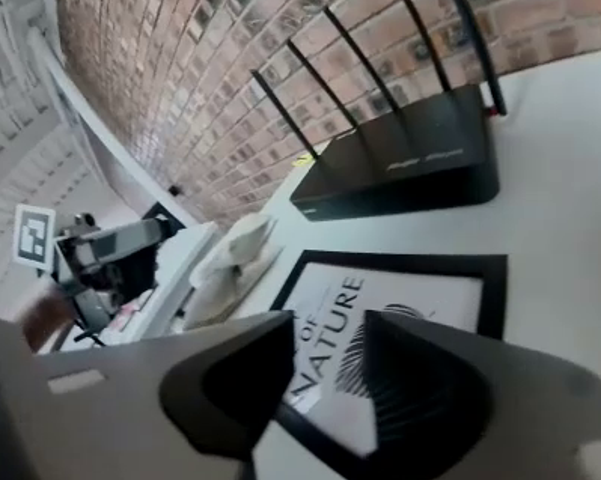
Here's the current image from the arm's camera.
Operator: What depth does the camera see the point at (433, 244) at?
Robot: 0.169 metres
Operator: Please tell me the depth of the point at (277, 68) as seen from the camera.
Robot: 0.437 metres
Operator: Based on this photo, what's the distance between the point at (433, 244) and the point at (372, 247)?
Robot: 0.060 metres
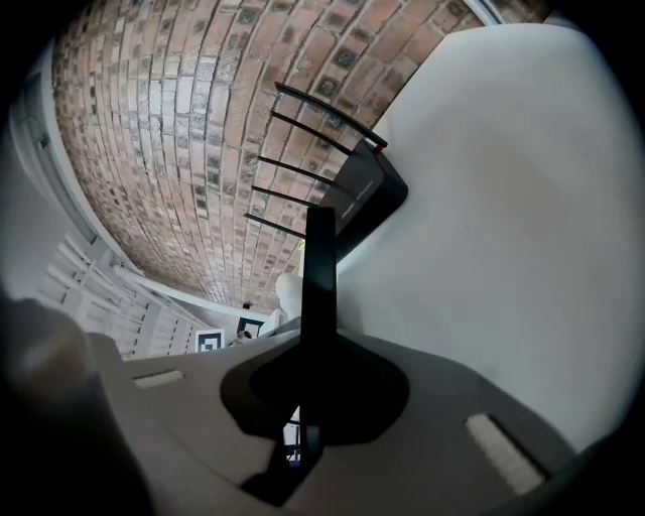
Operator: What depth does the camera see the point at (309, 168) at?
Robot: 0.421 metres
Operator: Please tell me the depth of the point at (405, 310) as seen from the camera.
Robot: 0.136 metres
Operator: Based on this photo, what's the distance between the point at (389, 250) and the point at (405, 310)?
Robot: 0.076 metres
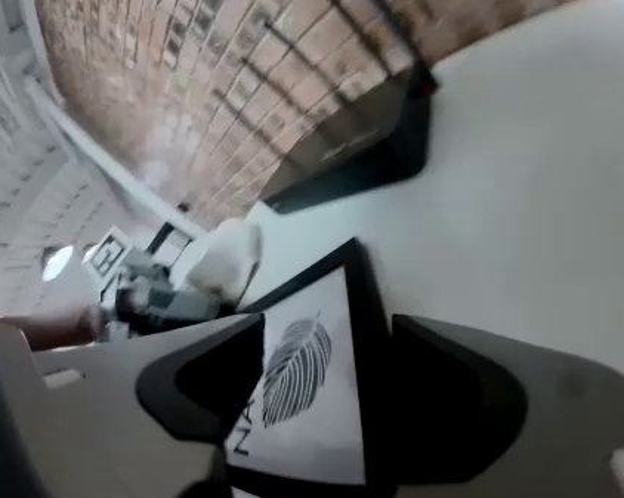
Operator: What depth does the camera see the point at (462, 333) at?
Robot: 0.066 metres
Operator: Please tell me the depth of the point at (210, 339) as seen from the camera.
Robot: 0.071 metres
Operator: Based on this photo, what's the distance between the point at (303, 24) and the point at (210, 339)?
Robot: 0.479 metres
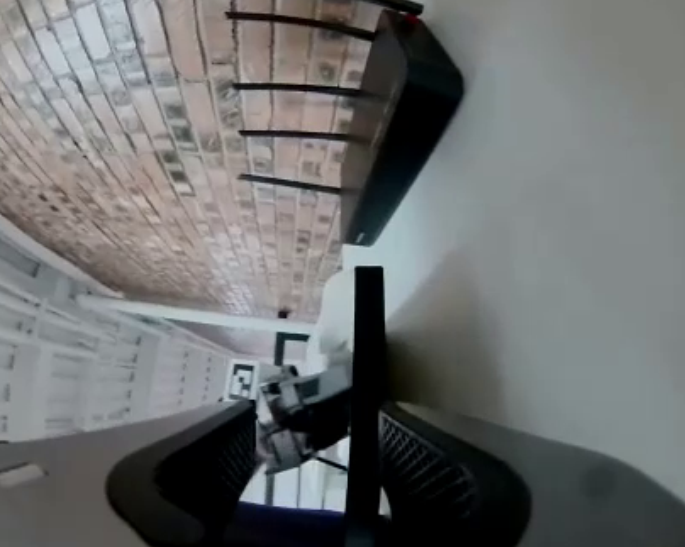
Operator: What depth does the camera see the point at (99, 180) at?
Robot: 0.573 metres
Operator: Please tell me the depth of the point at (214, 309) as seen from the camera.
Robot: 1.977 metres
Operator: Based on this photo, what's the distance between the point at (284, 170) and the point at (519, 197)?
Robot: 0.583 metres
